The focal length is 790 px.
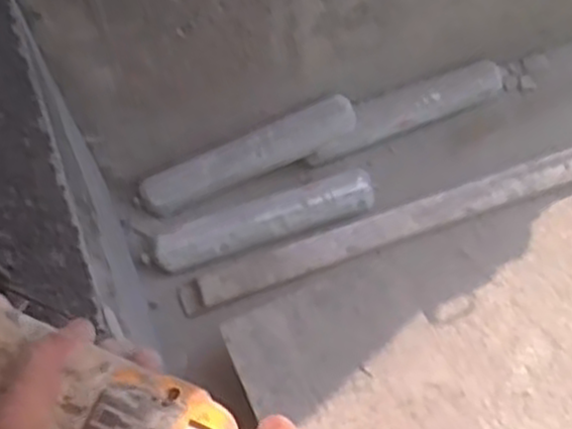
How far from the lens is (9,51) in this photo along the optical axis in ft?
1.842

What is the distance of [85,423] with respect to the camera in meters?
0.372

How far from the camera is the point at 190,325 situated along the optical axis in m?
0.919

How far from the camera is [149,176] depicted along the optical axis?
0.942m

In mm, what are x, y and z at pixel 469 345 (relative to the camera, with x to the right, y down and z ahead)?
(208, 149, 907)

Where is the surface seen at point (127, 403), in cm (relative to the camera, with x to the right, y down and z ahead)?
(-7.5, 9.0, 37.5)

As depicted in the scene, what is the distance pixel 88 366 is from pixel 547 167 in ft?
2.358

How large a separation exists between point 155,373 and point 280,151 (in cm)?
56.1

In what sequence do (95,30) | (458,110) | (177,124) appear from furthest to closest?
(458,110), (177,124), (95,30)

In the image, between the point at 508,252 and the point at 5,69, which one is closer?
the point at 5,69

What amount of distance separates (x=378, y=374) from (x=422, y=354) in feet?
0.161

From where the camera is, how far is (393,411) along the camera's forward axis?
0.770 m

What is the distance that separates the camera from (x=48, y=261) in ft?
1.630

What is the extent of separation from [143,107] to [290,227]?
22.3 cm

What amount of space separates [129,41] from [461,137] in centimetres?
46.7

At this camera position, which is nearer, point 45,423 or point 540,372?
point 45,423

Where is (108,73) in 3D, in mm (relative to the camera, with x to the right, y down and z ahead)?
(-171, -136, 760)

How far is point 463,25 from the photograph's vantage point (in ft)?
3.070

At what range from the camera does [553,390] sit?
888 millimetres

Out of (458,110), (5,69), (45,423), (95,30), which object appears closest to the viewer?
(45,423)

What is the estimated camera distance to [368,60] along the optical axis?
0.907 m

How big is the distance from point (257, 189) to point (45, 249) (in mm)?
508

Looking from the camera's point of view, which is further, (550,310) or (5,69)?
(550,310)
